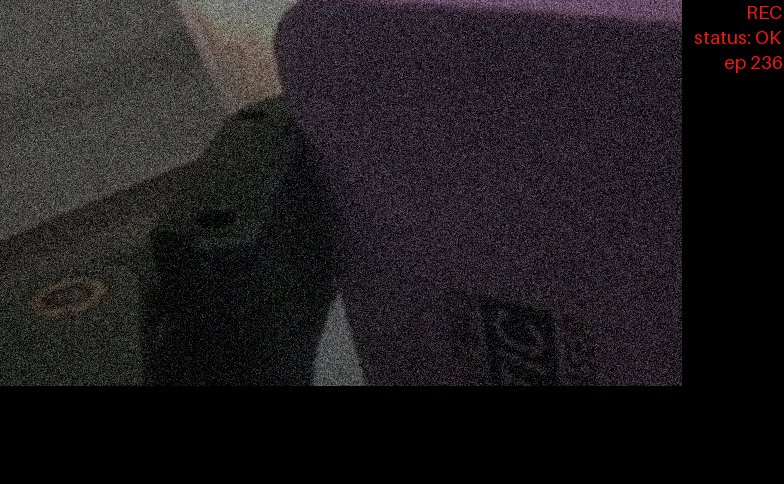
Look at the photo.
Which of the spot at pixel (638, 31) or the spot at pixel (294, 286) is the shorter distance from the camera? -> spot at pixel (638, 31)
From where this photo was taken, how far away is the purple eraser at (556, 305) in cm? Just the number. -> 8.8
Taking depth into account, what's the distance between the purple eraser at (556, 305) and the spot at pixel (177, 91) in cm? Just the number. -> 167.2
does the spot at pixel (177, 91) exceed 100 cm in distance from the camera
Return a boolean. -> True
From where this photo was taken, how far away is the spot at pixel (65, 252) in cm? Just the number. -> 177.9
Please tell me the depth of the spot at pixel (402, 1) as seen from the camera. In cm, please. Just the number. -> 8.3
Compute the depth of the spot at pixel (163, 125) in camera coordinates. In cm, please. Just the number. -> 173.2
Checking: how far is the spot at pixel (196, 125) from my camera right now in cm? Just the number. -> 175.4
